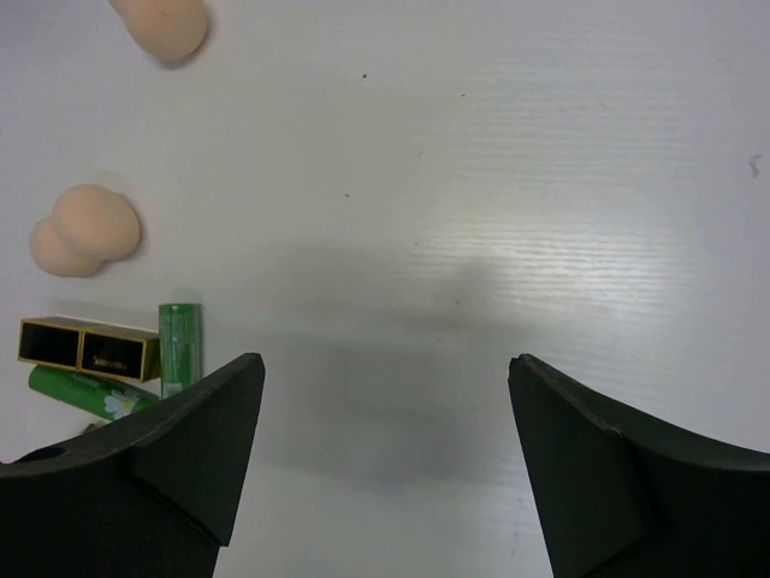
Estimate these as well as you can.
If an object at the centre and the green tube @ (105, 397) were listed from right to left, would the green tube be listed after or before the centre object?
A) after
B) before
A) after

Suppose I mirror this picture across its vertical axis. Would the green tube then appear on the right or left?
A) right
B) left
A) right

